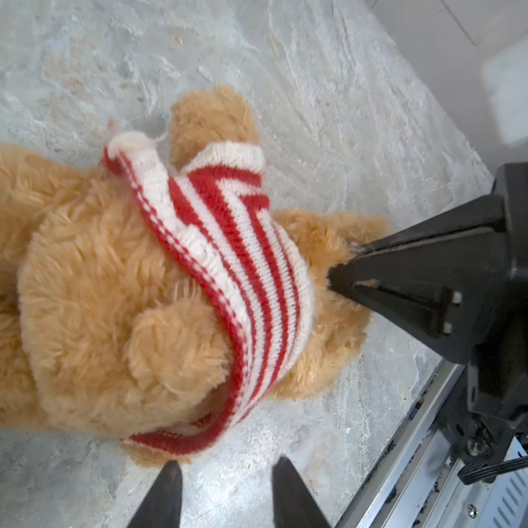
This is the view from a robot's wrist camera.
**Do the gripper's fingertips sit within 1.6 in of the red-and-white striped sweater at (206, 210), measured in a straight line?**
no

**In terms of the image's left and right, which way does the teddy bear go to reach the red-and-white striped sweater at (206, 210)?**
right

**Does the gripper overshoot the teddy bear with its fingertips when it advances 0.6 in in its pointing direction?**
no

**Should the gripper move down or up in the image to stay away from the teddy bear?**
down

